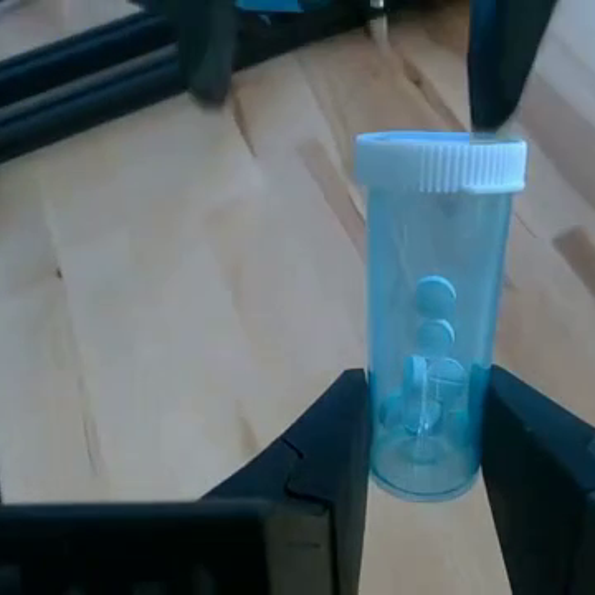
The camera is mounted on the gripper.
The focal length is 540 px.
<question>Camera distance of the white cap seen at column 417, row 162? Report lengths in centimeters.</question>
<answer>8.1 centimeters</answer>
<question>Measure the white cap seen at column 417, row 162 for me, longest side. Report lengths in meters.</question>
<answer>0.026 meters</answer>
